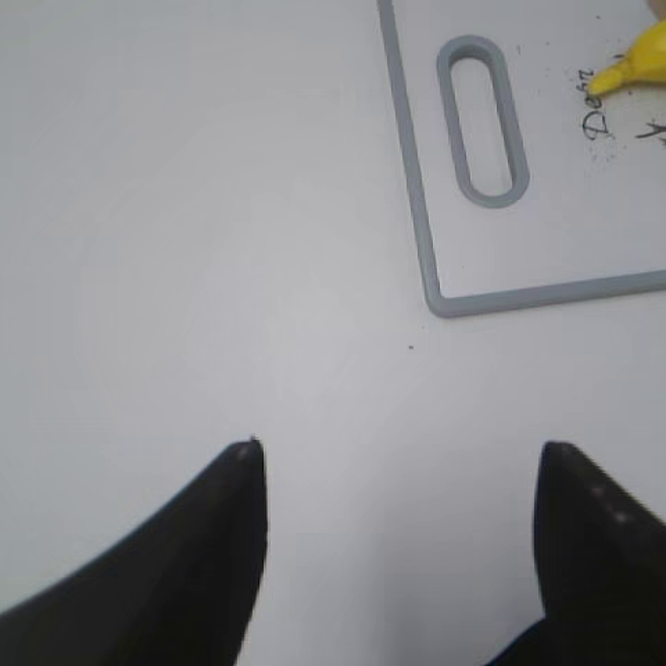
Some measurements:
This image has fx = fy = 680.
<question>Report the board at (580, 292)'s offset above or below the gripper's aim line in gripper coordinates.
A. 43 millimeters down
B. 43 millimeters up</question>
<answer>A. 43 millimeters down</answer>
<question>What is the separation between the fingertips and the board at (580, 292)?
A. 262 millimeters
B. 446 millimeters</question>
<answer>A. 262 millimeters</answer>
